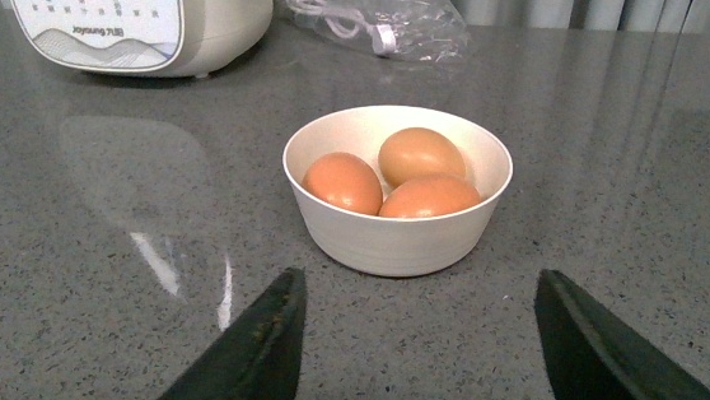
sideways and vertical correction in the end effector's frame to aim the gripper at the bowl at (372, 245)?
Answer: Left by 8 millimeters / down by 77 millimeters
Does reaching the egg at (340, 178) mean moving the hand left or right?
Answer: Left
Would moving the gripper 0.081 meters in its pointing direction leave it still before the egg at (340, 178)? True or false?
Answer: True
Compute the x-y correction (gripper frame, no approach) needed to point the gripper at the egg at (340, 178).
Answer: Left by 24 millimeters / down by 63 millimeters
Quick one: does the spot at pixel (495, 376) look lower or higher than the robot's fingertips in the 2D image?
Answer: Lower
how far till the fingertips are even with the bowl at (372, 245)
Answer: 108 millimeters
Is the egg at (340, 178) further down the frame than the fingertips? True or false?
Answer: False
